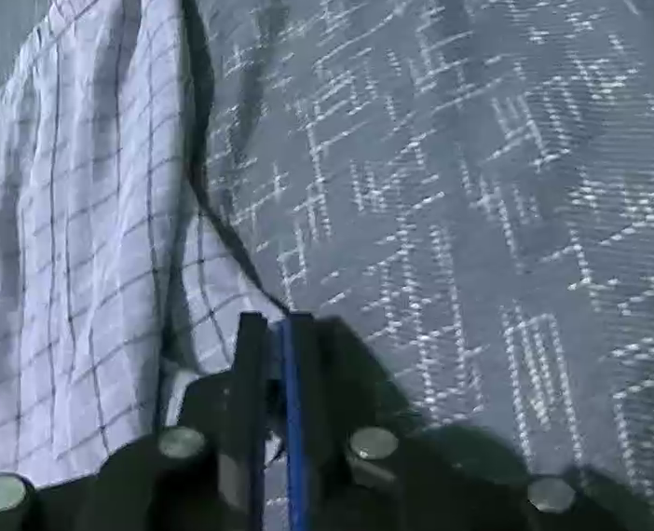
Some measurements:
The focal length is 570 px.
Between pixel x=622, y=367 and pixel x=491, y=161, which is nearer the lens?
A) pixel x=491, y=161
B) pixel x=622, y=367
B

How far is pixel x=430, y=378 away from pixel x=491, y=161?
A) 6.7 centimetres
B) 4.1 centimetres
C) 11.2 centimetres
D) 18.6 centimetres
B

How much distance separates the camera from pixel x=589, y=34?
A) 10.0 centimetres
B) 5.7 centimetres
A

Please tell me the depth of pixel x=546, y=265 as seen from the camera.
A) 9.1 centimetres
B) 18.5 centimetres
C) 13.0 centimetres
A

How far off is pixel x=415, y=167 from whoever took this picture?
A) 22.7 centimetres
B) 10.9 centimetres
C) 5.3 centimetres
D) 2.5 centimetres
B

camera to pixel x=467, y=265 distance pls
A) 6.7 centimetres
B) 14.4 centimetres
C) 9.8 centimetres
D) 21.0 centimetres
C

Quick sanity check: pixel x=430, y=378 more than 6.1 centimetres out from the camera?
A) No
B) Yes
B

